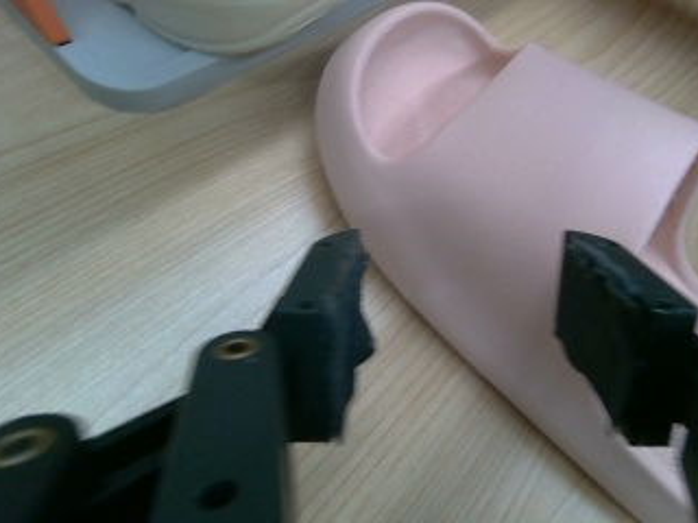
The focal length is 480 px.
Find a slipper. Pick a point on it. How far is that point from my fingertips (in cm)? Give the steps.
Where the fingertips would meet: pixel (454, 293), depth ~ 11.4 cm
Slipper: pixel (494, 151), depth ~ 15.2 cm
Forward = object depth - fingertip depth = 15.2 - 11.4 = 3.8 cm
Right of the fingertips ~ 1.6 cm
Down from the fingertips ~ -4.3 cm
Distance = sqrt(forward**2 + right**2 + down**2) = sqrt(3.8**2 + 1.6**2 + (-4.3)**2) = 6.0 cm
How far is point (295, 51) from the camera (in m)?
0.213
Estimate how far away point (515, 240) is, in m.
0.145
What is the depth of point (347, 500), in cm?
15.0
